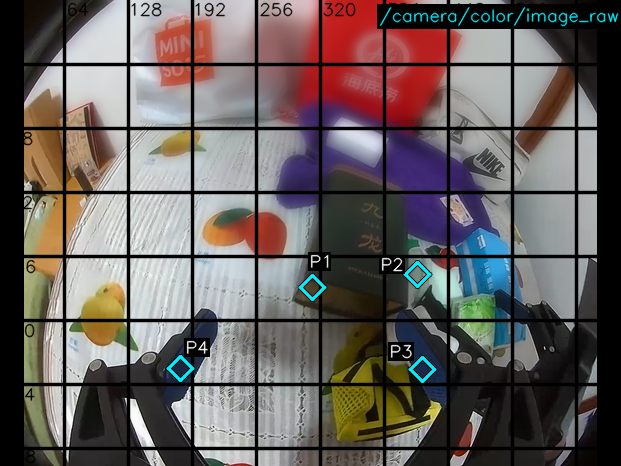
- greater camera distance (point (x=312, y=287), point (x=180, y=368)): Point (x=312, y=287)
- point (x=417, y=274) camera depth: 20.6cm
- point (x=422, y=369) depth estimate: 7.4cm
